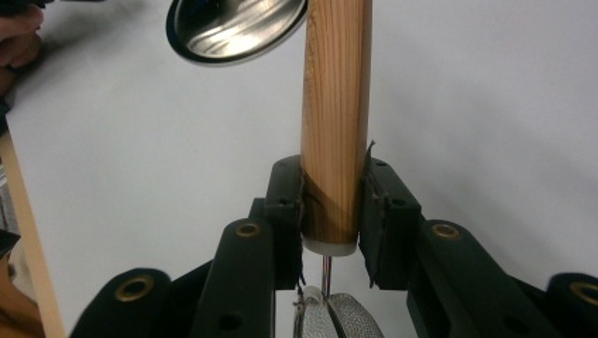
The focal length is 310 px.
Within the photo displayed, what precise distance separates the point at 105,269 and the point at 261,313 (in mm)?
214

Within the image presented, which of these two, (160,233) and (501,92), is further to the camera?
(160,233)

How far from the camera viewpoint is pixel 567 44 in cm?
19.0

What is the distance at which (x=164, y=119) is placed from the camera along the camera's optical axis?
25.1 centimetres

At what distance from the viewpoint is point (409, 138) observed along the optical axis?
19.3cm

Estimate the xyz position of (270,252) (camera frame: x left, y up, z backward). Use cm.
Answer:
(0.6, -1.8, -6.4)

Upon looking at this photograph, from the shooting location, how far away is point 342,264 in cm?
17.5

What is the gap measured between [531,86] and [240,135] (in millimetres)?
191

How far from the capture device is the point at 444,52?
209 mm

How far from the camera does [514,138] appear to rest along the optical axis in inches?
6.97

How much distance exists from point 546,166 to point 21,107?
0.44 m

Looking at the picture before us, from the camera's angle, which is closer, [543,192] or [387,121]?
[543,192]

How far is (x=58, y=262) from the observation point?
225 millimetres

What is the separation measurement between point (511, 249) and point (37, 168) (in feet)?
1.18

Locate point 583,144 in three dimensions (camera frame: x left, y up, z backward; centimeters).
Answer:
(-15.6, 1.3, -16.7)

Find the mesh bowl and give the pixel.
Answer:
(332, 316)

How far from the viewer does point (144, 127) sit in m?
0.25
